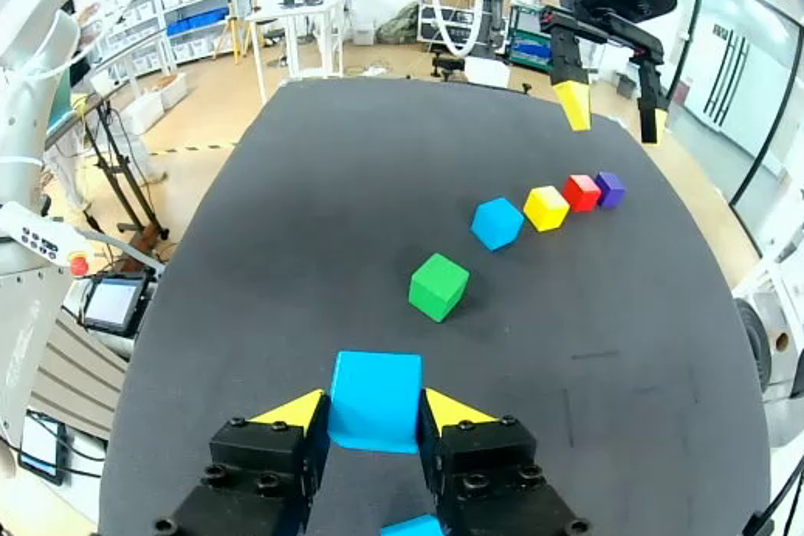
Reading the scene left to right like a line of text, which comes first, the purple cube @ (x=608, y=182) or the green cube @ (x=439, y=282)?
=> the green cube
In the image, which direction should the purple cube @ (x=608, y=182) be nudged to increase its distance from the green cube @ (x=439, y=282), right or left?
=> right
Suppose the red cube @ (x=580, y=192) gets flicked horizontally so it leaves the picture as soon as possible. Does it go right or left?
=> right
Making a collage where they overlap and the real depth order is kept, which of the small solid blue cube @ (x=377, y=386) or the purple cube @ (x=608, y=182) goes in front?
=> the small solid blue cube
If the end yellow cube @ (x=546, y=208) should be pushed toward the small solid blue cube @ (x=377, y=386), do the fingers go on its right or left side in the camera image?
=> right
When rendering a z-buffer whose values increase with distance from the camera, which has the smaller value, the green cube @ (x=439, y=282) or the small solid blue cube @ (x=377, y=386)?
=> the small solid blue cube
